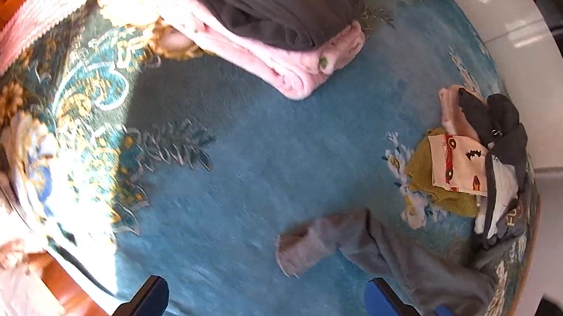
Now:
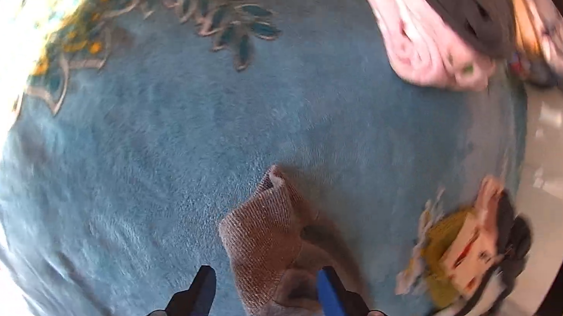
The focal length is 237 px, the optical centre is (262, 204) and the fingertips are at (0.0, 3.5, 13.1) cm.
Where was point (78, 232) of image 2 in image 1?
[177, 283]
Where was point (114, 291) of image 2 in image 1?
[209, 308]
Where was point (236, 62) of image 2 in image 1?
[205, 167]
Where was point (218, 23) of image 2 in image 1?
[185, 153]
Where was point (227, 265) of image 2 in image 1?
[264, 263]
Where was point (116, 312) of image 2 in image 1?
out of view
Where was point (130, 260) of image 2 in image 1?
[210, 285]
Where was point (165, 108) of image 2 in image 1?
[188, 206]
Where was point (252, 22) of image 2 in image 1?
[199, 142]
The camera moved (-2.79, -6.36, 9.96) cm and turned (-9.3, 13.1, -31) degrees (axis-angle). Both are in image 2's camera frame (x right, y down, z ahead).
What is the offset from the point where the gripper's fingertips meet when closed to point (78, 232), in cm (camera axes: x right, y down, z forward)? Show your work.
Match in image 1: (177, 283)
Lens distortion: too large to triangulate
Estimated depth ~ 16.0 cm
Right of the camera ~ -16.1 cm
Down from the camera ~ 2.5 cm
From the fingertips = (right, down, depth) - fingertips = (-16.1, 2.5, 16.0) - (0.0, 3.5, 13.1) = (-16.1, -1.0, 2.9) cm
Would closing now pinch that exact spot? no
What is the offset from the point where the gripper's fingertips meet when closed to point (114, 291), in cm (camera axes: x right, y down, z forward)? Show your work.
Match in image 1: (209, 308)
Lens distortion: too large to triangulate
Estimated depth ~ 19.0 cm
Right of the camera ~ -14.6 cm
Down from the camera ~ 8.7 cm
From the fingertips = (right, down, depth) - fingertips = (-14.6, 8.7, 19.0) - (0.0, 3.5, 13.1) = (-14.6, 5.2, 5.9) cm
Would closing now pinch that exact spot? no
